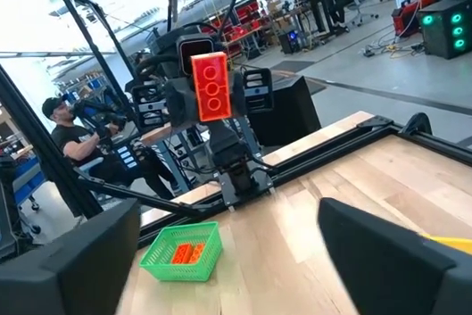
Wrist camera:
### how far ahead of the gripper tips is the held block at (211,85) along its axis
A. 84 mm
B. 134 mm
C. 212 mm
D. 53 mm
C.

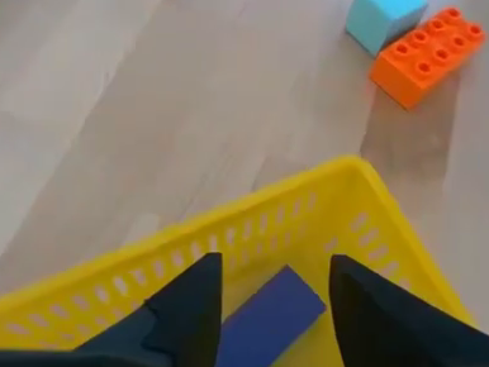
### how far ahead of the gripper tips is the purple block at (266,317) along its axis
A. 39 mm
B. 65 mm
A.

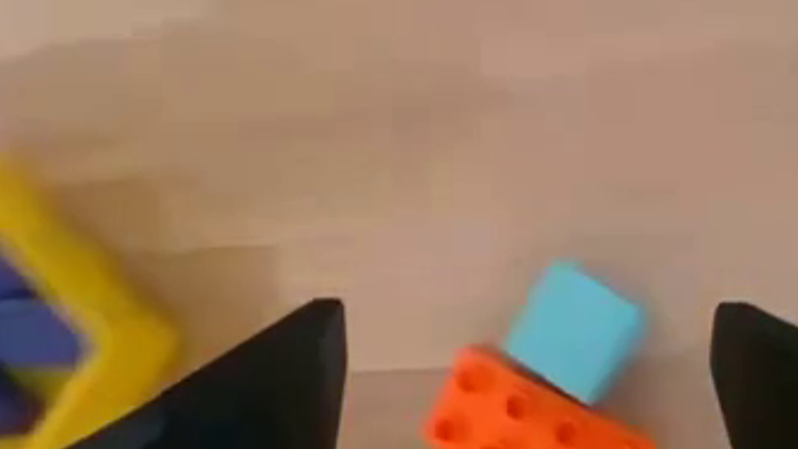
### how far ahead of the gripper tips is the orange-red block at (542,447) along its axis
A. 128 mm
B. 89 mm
B.

